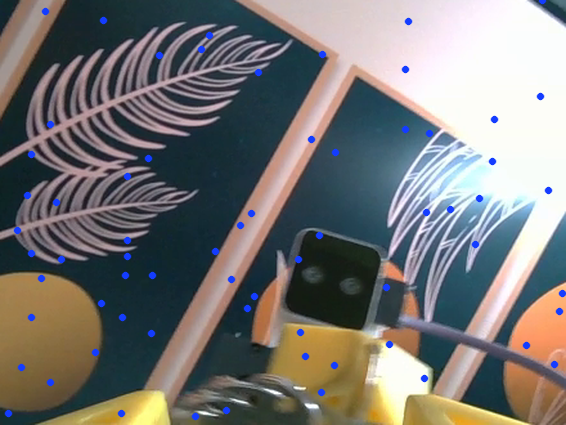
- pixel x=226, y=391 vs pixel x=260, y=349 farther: pixel x=260, y=349
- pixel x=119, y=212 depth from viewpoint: 628 mm
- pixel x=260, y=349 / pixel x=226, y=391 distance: 70 mm
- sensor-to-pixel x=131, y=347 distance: 636 mm
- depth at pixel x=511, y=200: 697 mm
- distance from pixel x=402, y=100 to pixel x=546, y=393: 464 mm
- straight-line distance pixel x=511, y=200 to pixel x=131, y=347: 541 mm
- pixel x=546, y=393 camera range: 717 mm
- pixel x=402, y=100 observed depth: 669 mm
